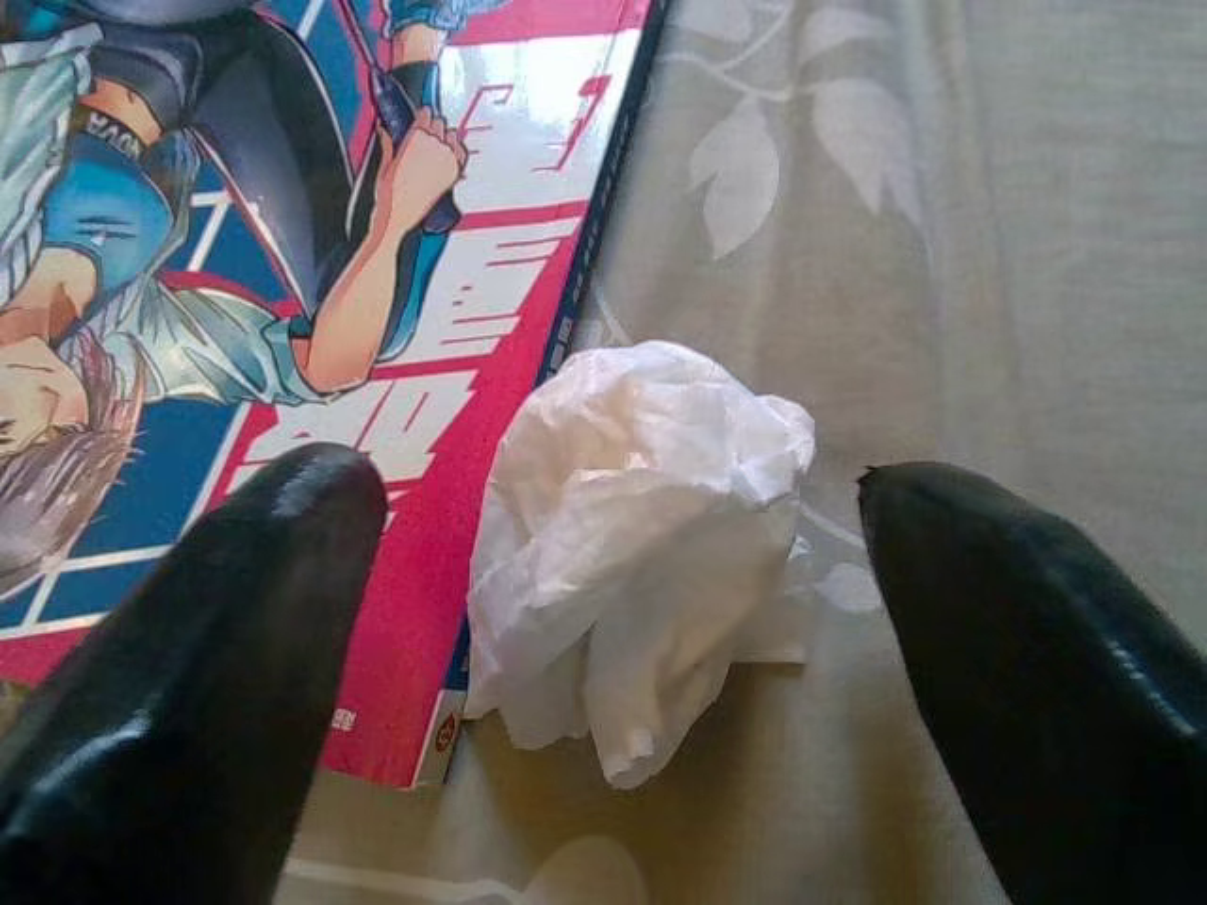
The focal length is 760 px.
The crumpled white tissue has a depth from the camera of 9.0cm.
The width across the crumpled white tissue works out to 5.6cm.
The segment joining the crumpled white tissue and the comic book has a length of 8.4cm.
